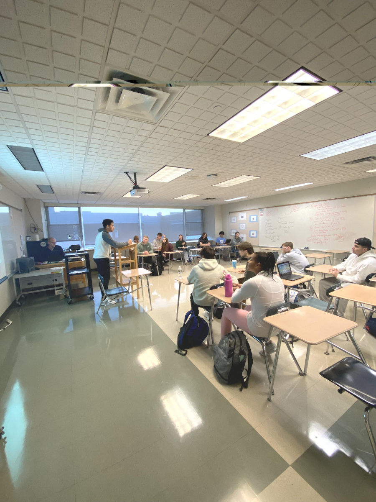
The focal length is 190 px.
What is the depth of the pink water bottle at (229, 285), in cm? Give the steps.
Endpoints: (227, 273), (229, 297)
Actual size ≈ 28.5 cm
Size in pixels = sqrt((229 - 227)^2 + (297 - 273)^2) = 24 px
Distance from the camera = focal length * actual size / size in pixels = 190 * 28.5 / 24 = 225.6 cm
